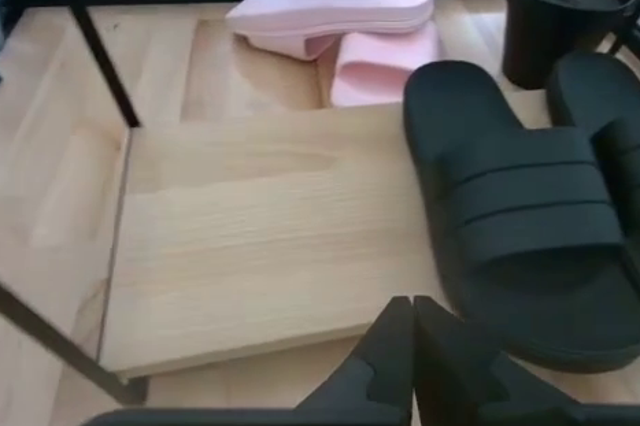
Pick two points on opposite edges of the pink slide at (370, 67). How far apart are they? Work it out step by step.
Actual size: about 9.8 cm
Edge pixels: (334, 73), (437, 58)
Size in pixels = sqrt((437 - 334)^2 + (73 - 58)^2) = 104 px
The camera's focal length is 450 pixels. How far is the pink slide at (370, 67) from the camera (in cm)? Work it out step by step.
Distance from the camera = focal length * actual size / size in pixels = 450 * 9.8 / 104 = 42.4 cm
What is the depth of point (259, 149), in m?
0.318
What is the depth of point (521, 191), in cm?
23.6
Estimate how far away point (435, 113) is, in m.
0.321
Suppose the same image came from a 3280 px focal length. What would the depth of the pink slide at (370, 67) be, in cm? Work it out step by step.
Distance from the camera = focal length * actual size / size in pixels = 3280 * 9.8 / 104 = 309.1 cm
